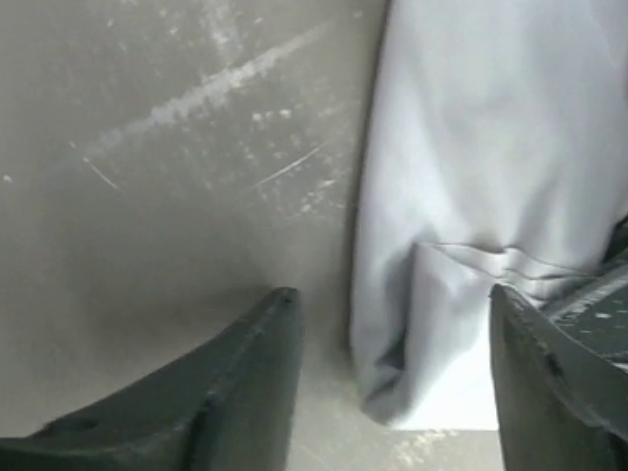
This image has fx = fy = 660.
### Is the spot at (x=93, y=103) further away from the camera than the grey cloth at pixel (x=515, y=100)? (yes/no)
no

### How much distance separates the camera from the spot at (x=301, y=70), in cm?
14 centimetres

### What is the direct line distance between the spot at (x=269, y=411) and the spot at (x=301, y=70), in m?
0.07 metres

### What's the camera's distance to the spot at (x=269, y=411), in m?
0.11 metres

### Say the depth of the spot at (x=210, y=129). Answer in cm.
14 centimetres

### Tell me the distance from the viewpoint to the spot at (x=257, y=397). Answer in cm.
10 centimetres

